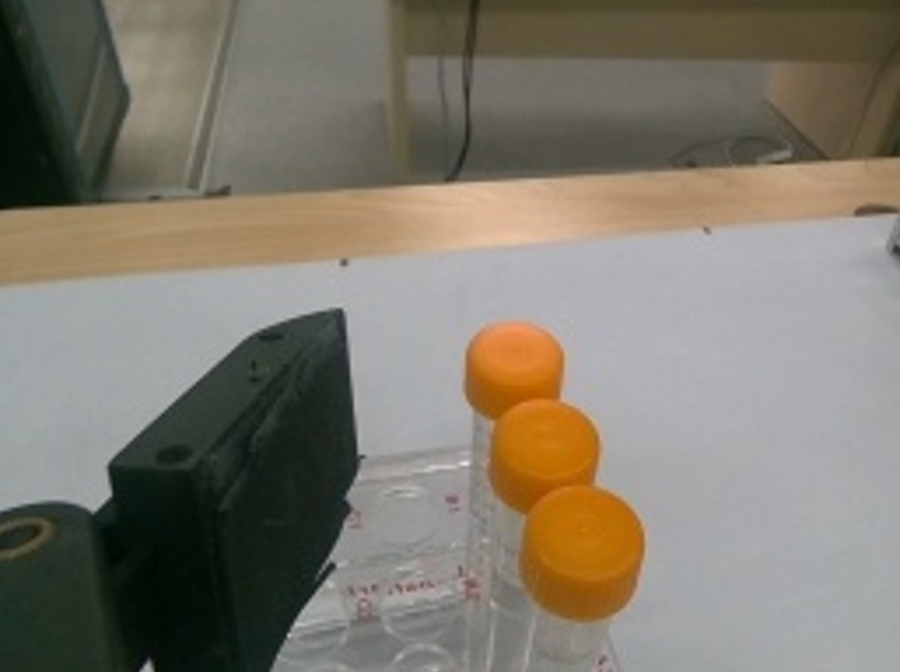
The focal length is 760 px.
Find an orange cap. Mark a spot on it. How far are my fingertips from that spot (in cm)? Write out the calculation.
Where the fingertips would meet: at (631, 356), depth ≈ 11.2 cm
Orange cap: at (516, 351), depth ≈ 15.9 cm
Forward = object depth - fingertip depth = 15.9 - 11.2 = 4.7 cm
Right of the fingertips ≈ -2.0 cm
Down from the fingertips ≈ 0.0 cm
Distance = sqrt(forward^2 + right^2 + down^2) = sqrt(4.7^2 + (-2.0)^2 + 0.0^2) = 5.1 cm
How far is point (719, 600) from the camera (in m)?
0.257
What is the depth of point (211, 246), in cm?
41.0
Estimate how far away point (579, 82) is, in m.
2.310
